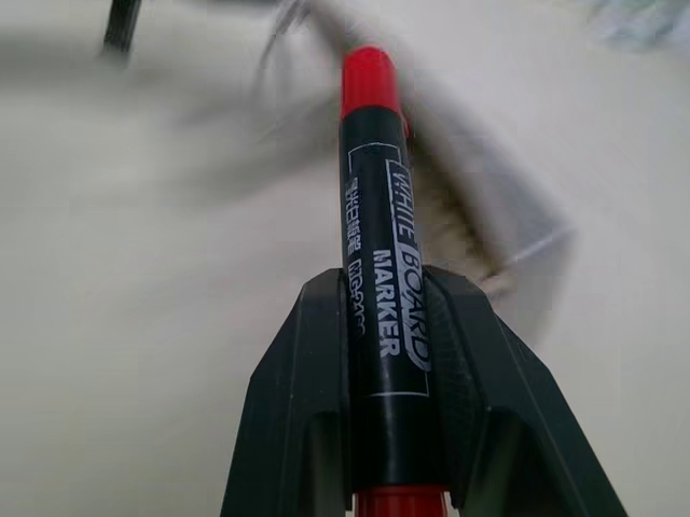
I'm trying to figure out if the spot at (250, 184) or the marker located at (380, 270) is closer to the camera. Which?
marker located at (380, 270)
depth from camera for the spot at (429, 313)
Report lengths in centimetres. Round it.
8
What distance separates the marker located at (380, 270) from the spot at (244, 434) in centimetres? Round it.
4
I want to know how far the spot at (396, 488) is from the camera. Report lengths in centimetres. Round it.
6
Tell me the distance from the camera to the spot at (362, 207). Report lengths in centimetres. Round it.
10
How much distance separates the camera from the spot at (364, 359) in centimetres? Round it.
7
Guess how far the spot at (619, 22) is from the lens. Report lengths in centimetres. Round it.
48
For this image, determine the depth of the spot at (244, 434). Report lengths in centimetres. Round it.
6
